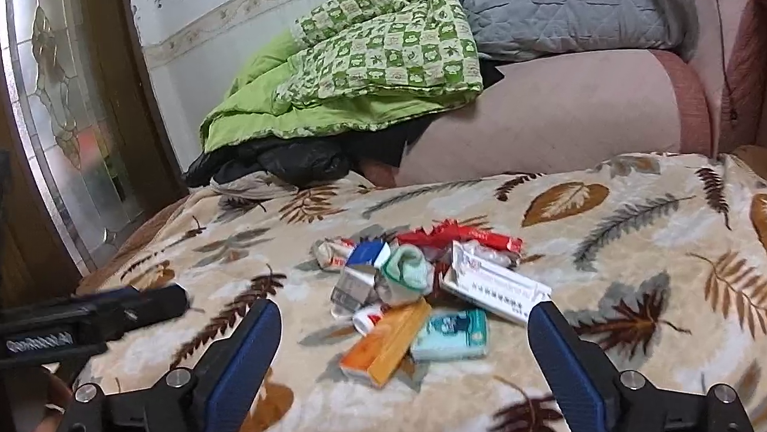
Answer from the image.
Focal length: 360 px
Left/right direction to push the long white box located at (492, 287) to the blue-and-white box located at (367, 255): left.
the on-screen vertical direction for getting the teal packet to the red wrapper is up
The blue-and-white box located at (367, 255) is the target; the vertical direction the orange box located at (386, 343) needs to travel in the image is up.
